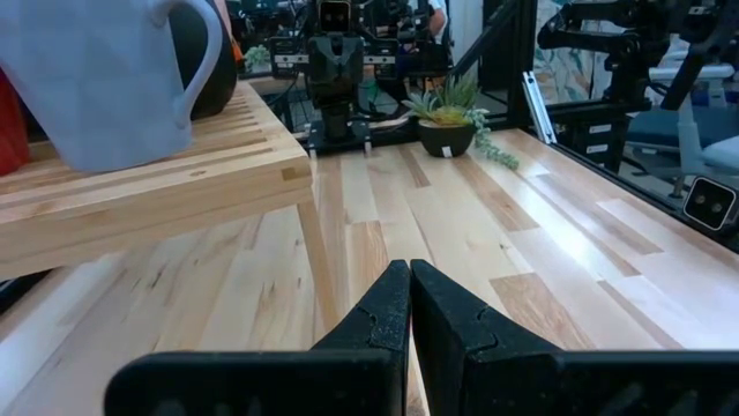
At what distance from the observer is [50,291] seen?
421mm

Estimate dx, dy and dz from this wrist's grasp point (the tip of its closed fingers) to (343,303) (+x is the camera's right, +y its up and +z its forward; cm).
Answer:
(-3.8, -6.8, 24.5)

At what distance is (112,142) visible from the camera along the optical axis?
211 millimetres

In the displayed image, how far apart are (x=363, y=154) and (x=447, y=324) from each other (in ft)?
2.266

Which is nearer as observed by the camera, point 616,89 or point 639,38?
point 639,38

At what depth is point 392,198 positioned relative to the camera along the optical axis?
1.796ft

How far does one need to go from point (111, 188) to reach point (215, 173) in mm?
53

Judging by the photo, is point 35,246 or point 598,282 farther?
point 598,282

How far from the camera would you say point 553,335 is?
294mm

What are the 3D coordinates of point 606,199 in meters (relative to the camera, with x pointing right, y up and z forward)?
(0.301, 0.015, 0.477)

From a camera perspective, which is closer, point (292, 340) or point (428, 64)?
point (292, 340)

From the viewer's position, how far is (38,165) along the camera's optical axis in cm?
24.4

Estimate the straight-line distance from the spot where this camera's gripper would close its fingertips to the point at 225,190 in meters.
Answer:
0.125

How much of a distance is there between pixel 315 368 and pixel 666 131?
86.18 inches

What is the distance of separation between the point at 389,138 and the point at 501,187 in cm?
30.3

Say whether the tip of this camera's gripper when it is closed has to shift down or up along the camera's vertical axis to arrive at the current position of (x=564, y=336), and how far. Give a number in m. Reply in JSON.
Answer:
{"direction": "down", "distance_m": 0.080}

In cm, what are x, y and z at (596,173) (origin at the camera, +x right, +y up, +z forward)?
(33.1, 5.5, 54.9)

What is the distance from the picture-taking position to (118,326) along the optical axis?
35.6cm

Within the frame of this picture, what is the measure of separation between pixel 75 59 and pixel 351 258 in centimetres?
29.4

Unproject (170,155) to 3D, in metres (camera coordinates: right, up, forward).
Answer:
(-0.127, 0.035, 0.233)

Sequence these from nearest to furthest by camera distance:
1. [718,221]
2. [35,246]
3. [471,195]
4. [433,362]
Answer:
[433,362]
[35,246]
[718,221]
[471,195]

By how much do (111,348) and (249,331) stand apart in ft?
0.408

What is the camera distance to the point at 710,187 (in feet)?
1.203

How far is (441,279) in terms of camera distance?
91mm

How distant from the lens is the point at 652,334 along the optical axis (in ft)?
0.933

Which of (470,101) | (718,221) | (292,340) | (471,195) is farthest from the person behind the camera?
(470,101)

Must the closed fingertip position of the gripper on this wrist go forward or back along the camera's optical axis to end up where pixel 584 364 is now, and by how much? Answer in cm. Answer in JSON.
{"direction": "back", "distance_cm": 7.5}
